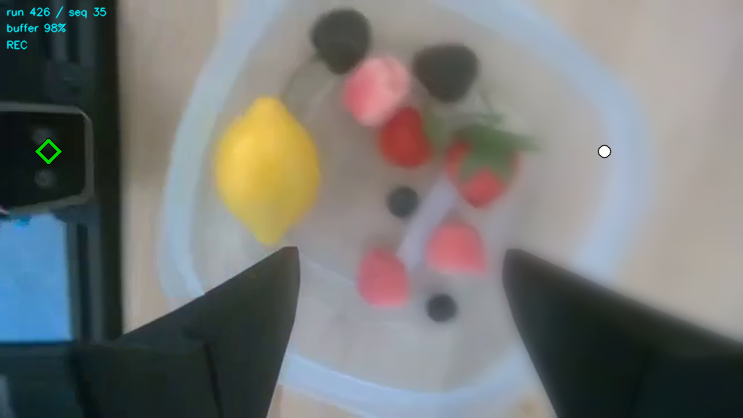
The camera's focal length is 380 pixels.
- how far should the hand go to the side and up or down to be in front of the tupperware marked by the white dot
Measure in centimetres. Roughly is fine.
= 10 to the right and 2 up
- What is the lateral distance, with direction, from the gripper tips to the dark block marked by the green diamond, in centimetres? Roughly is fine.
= 15 to the left
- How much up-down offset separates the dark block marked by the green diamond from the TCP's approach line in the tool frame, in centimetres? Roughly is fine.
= 2 up
